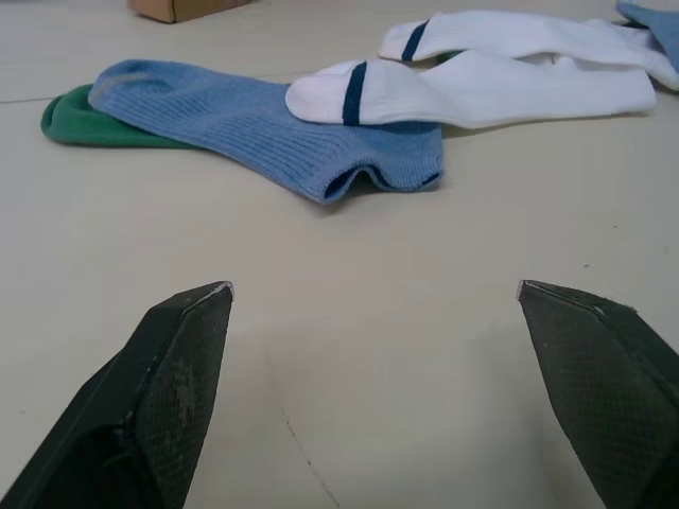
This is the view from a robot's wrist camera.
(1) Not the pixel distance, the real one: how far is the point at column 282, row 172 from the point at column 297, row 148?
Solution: Approximately 1.7 centimeters.
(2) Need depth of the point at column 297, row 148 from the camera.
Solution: It's roughly 19.2 centimeters from the lens.
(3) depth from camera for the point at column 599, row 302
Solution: The camera is 7.6 centimeters from the point at column 599, row 302.
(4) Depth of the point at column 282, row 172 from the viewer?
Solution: That's 18.2 centimeters.
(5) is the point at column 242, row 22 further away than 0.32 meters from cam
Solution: yes
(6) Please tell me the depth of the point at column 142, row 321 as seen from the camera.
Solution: Estimated at 7.2 centimeters.
